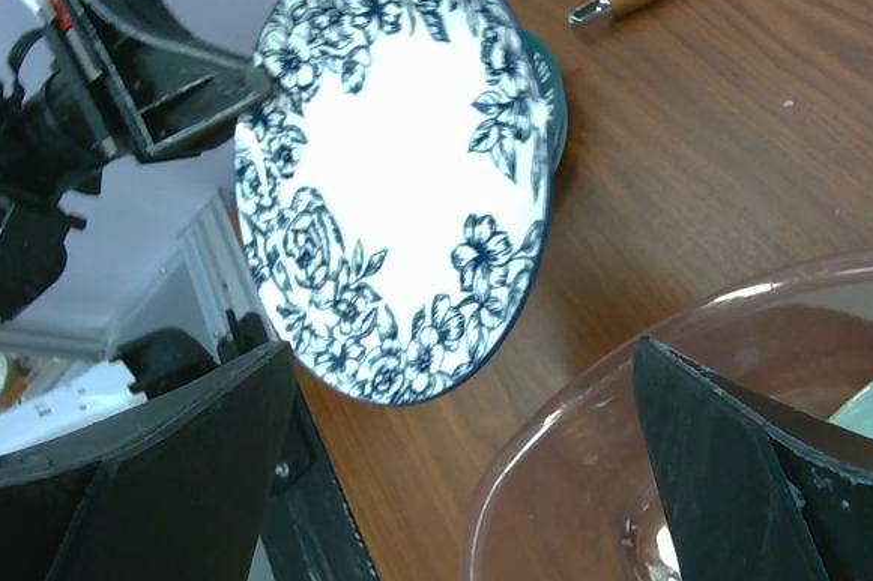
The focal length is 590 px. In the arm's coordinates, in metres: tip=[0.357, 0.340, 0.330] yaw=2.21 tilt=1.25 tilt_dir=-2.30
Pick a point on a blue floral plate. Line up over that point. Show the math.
Blue floral plate: at (392, 164)
Going straight down, the gripper lands at: (701, 427)
Gap right in the picture ≈ -0.083 m
Gap up in the picture ≈ 0.110 m
Picture right, in the arm's axes = (cos(yaw), sin(yaw)) = (cos(2.21), sin(2.21)) = (-0.597, 0.803)
Picture up, in the arm's axes = (-sin(yaw), cos(yaw)) = (-0.803, -0.597)
Move = gap right × picture right + gap up × picture up = -0.083 × (-0.597, 0.803) + 0.110 × (-0.803, -0.597) = (-0.039, -0.132) m
Target = tip + move = (0.357, 0.340) + (-0.039, -0.132) = (0.318, 0.208) m
Distance to move = √((-0.039)² + (-0.132)²) = 0.138 m
Lined up to begin with (within 0.02 m)? 0.138 ≥ 0.02, so no
